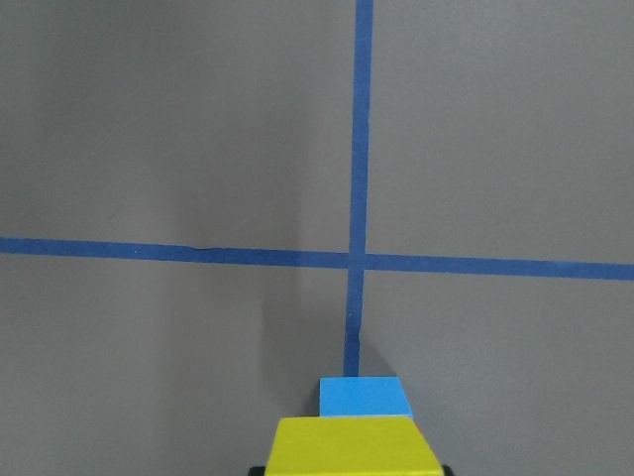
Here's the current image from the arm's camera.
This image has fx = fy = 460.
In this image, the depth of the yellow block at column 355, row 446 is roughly 15 cm.
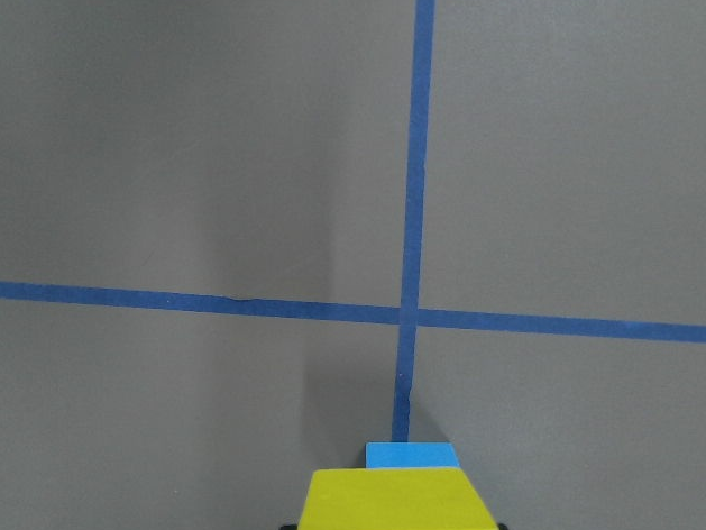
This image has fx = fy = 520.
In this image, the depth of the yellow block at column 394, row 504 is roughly 15 cm.
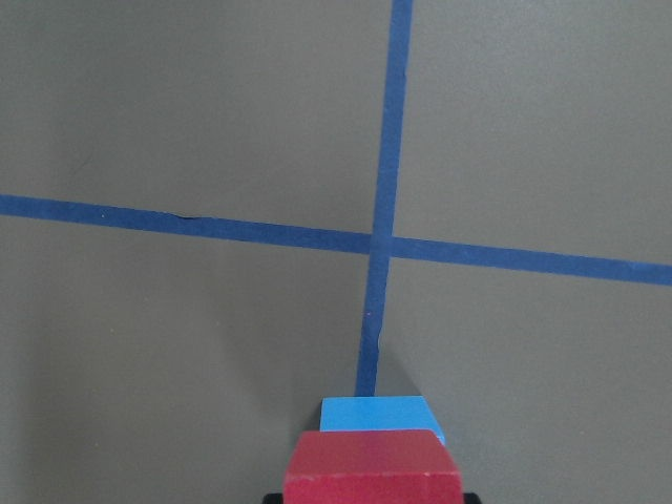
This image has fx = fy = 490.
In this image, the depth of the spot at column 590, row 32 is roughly 23 cm.
